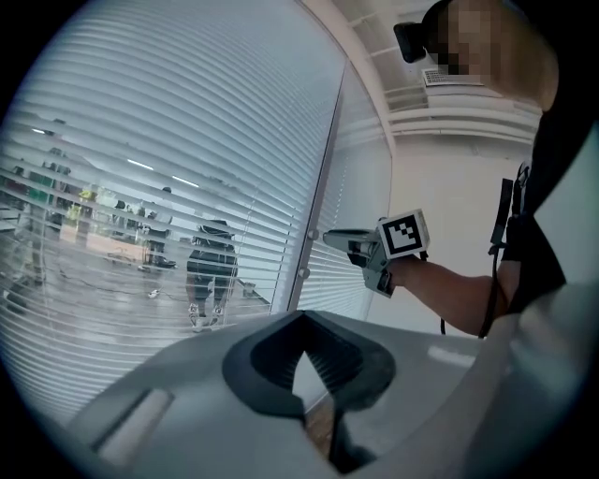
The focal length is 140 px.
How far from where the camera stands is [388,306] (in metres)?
0.866

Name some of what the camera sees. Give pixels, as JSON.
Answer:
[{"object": "bare forearm", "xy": [450, 290]}]

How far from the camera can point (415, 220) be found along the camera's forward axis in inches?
6.61

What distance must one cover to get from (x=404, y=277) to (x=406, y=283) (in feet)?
0.046

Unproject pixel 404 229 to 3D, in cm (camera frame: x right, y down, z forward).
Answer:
(15.2, -1.3, 17.9)

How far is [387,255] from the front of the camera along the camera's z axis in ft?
0.650

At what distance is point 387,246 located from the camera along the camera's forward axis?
0.197 metres

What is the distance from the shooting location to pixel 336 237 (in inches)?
10.97

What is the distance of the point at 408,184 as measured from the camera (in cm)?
98.2

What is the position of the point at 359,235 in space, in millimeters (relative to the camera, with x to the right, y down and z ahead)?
(107, -7, 245)

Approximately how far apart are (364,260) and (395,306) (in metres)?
0.932

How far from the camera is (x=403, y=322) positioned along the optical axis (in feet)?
2.602

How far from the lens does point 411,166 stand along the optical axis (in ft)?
3.227
